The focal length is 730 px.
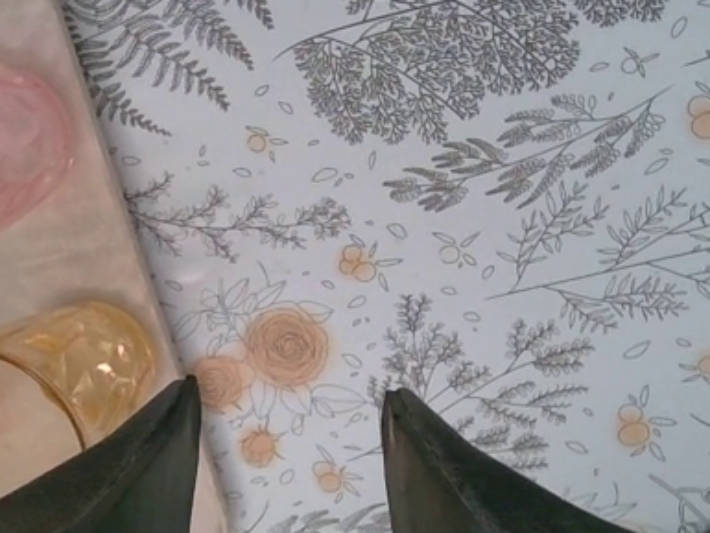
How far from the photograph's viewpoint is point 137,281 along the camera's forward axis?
33.0 cm

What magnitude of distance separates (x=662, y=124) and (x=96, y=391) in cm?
23.9

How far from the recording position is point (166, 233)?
32.5 cm

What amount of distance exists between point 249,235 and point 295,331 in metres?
0.048

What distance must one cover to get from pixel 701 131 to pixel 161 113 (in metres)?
0.216

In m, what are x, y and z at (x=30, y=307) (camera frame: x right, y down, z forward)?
(-0.158, 0.020, 0.341)

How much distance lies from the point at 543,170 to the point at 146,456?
233mm

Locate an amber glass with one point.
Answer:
[19, 402]

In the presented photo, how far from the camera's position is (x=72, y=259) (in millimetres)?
331

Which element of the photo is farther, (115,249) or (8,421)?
(115,249)

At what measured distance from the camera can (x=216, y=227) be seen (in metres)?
0.322

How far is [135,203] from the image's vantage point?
324 millimetres

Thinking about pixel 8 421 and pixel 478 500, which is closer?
pixel 478 500

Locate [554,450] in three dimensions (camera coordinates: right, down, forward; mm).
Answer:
(89, 83, 328)

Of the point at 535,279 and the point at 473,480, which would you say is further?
the point at 535,279

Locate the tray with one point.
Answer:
(93,264)

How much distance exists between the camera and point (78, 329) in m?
0.289

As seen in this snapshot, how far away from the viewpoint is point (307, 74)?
300mm

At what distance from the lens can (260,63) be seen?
30.1 cm
